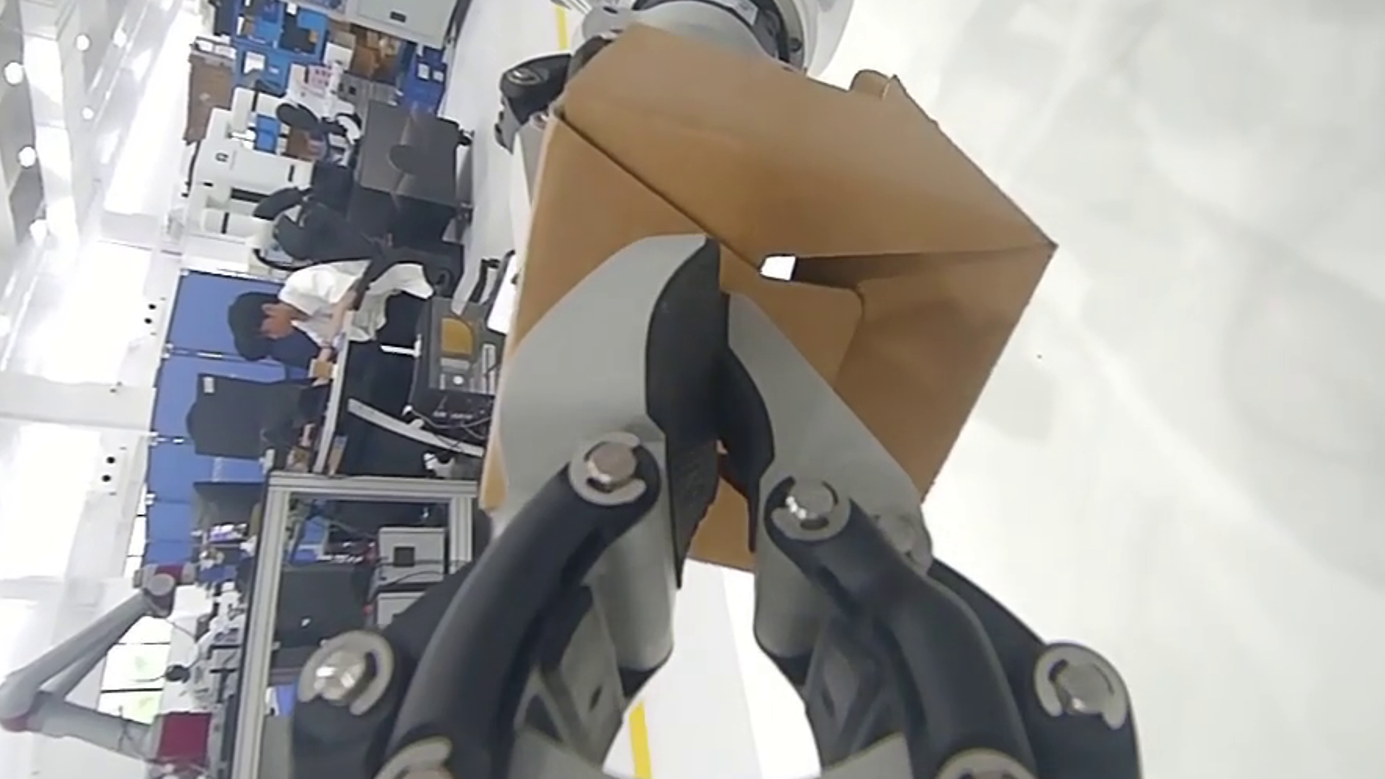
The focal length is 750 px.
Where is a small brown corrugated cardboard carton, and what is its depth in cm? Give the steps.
Location: (694, 141)
Opposite edges: (541, 170), (1017, 320)
Span in the image = √((1017 − 541)² + (320 − 170)²) = 499 px
True span ≈ 9.5 cm
Distance from the camera = focal length × true span ÷ span in the image = 750 × 9.5 ÷ 499 = 14.3 cm
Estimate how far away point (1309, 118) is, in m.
0.301
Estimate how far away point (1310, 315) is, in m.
0.292
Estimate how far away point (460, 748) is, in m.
0.061
